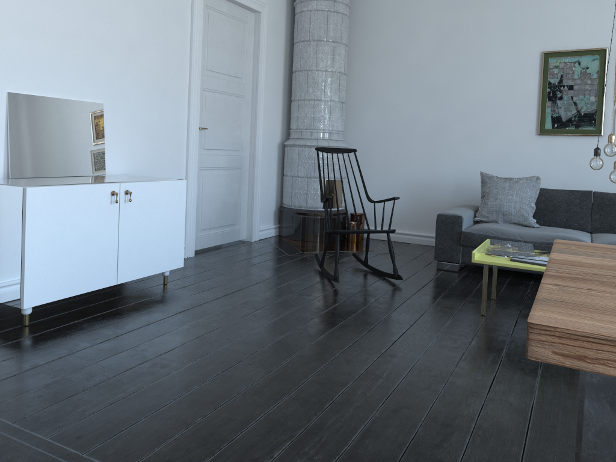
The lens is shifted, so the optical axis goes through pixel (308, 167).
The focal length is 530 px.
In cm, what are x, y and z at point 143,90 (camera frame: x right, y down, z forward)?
(-126, -59, 405)

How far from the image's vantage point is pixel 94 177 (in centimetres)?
630

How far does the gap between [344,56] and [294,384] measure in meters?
4.19

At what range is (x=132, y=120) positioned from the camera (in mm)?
3960

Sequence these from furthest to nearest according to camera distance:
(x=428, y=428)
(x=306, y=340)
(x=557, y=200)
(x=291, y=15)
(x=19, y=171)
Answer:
1. (x=291, y=15)
2. (x=557, y=200)
3. (x=19, y=171)
4. (x=306, y=340)
5. (x=428, y=428)

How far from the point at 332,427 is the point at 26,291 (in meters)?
1.72

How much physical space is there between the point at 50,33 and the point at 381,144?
3626mm

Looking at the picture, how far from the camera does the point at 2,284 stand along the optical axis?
273 cm

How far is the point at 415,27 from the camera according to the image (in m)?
5.75

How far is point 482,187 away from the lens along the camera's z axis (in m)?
4.93

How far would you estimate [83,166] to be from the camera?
11.6 feet

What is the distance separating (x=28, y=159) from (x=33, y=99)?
1.21ft

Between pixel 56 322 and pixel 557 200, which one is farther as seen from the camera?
pixel 557 200

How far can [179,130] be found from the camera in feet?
14.5

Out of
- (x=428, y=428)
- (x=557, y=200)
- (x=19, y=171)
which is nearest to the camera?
(x=428, y=428)

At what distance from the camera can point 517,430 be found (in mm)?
1912

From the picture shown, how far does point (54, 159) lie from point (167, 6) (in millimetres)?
1593

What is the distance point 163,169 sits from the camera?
429 cm

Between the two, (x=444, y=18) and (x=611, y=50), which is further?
(x=444, y=18)

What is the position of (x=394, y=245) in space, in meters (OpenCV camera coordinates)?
(0.92, 0.83, 5.62)

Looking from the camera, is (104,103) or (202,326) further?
(104,103)

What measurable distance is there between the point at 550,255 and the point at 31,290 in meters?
2.43

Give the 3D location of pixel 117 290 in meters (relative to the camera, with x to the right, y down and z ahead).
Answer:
(-1.25, 0.81, 3.49)
